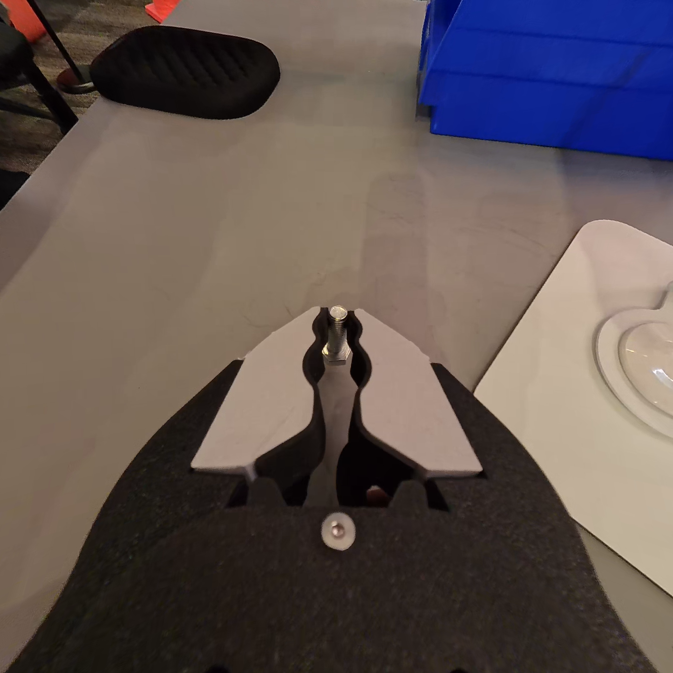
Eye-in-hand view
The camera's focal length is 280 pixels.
0.12 m — is the point at x=340, y=172 closer than that to the camera? (Y/N)
N
Distance, the point at x=642, y=400 to the point at x=59, y=150, in meters? Just the number.
0.486
How much distance separates the camera from the point at x=237, y=171, in meters? Just the number.
0.250
How far from the camera would you say the point at x=59, y=150 is, in meters? Just the number.
0.257
The point at x=657, y=637 vs the point at x=282, y=181: is the first one farther from the camera? (Y/N)
N
what is distance between the point at x=657, y=637 and the point at x=75, y=174
(in meters) Just the number.
0.477
What's the range from the camera to the point at x=642, y=400, in meters? Just the number.
0.164
